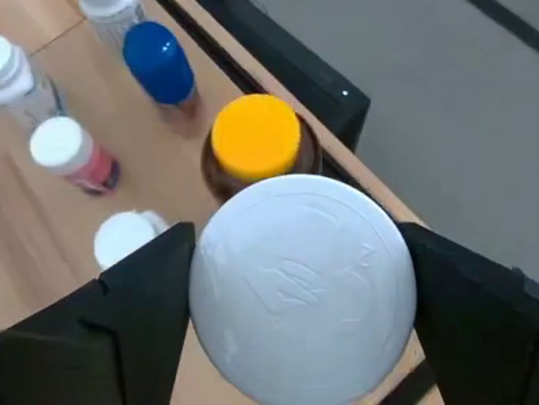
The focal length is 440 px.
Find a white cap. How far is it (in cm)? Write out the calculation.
Pixel: (62, 145)
Endpoints: (39, 125), (82, 167)
Size in pixels = √((82 - 39)² + (167 - 125)²) = 60 px
Actual size ≈ 4.2 cm
Depth = focal length × actual size / size in pixels = 440 × 4.2 / 60 = 30.8 cm
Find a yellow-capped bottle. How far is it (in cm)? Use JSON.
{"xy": [260, 146], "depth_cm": 23.2}
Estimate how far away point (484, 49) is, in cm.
138.8
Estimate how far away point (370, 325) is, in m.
0.09
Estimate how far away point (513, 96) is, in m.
1.32
